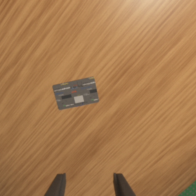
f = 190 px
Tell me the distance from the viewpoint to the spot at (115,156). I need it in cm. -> 42.6 cm
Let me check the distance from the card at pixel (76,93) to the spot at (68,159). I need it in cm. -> 15.4 cm
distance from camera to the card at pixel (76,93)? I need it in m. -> 0.383 m
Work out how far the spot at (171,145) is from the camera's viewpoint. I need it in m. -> 0.425 m
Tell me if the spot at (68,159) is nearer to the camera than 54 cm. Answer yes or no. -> Yes
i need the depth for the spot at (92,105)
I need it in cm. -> 39.3 cm
